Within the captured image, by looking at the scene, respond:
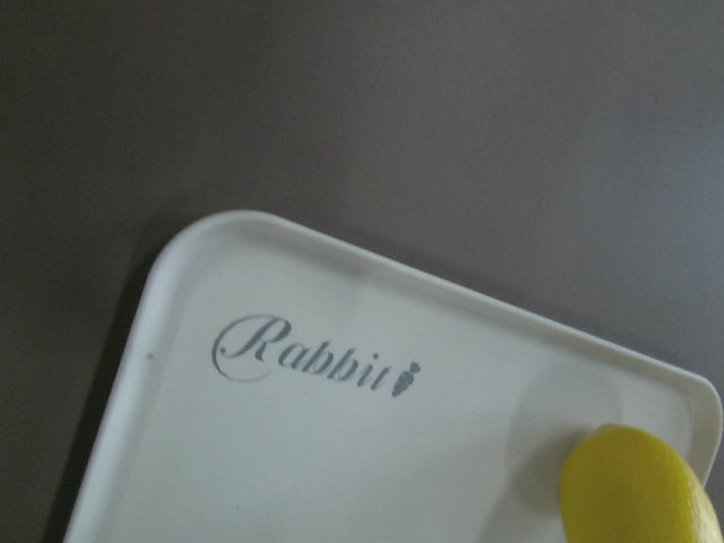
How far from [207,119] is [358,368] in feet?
0.356

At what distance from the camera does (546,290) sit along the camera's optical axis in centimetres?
24.2

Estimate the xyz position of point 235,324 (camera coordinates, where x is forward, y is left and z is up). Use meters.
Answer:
(0.191, 0.046, -0.018)

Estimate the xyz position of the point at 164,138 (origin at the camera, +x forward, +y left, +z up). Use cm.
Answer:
(17.6, 6.6, 4.5)

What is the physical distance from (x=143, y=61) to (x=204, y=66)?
19 millimetres

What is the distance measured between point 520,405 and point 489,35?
0.162 m

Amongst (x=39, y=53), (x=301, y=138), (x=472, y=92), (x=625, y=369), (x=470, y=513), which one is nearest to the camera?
(x=39, y=53)

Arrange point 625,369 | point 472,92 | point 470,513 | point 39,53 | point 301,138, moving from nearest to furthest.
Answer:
point 39,53
point 301,138
point 472,92
point 470,513
point 625,369

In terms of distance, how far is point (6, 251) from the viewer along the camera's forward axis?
0.541 ft

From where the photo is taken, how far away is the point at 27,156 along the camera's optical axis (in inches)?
6.41

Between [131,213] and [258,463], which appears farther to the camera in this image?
[258,463]

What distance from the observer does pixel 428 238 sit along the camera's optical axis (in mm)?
217

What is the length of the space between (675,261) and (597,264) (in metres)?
0.056

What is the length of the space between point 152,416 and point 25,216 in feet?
0.257

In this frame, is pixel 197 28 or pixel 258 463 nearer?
pixel 197 28

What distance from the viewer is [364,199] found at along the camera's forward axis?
20.5 centimetres

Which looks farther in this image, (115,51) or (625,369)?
(625,369)

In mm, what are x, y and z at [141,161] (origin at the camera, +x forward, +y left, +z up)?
(174, 73, 38)

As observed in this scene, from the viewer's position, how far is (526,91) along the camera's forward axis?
22.6 centimetres

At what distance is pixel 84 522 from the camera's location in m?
0.179

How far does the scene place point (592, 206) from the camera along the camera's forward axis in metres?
0.248

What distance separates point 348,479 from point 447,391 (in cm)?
5.5

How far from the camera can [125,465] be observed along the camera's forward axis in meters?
0.184
